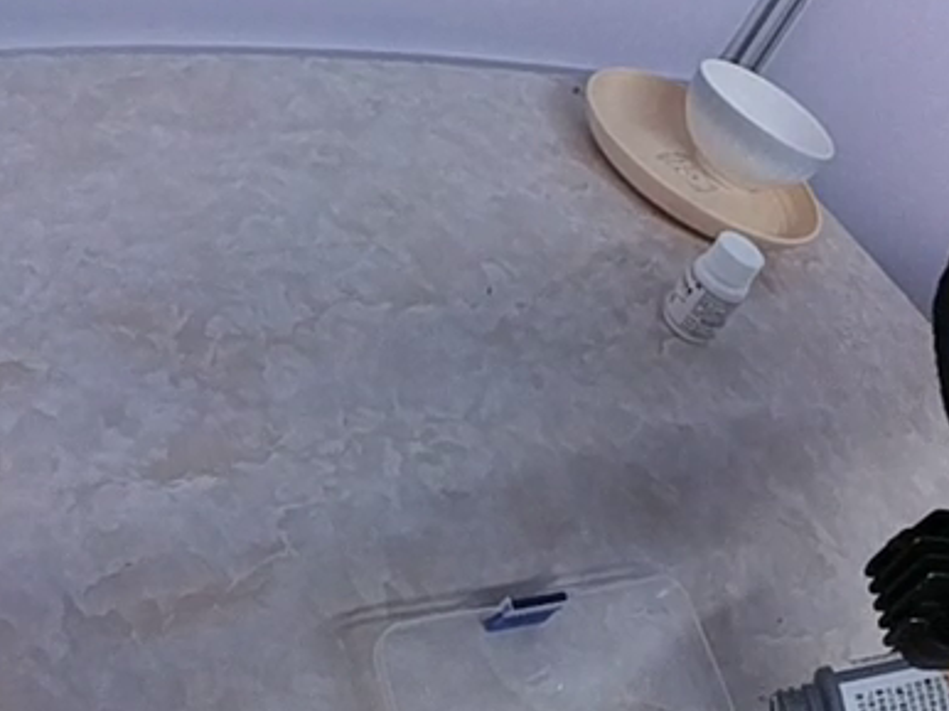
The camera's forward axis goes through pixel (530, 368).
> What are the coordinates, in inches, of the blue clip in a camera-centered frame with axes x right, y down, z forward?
(-0.2, 3.4, 11.8)
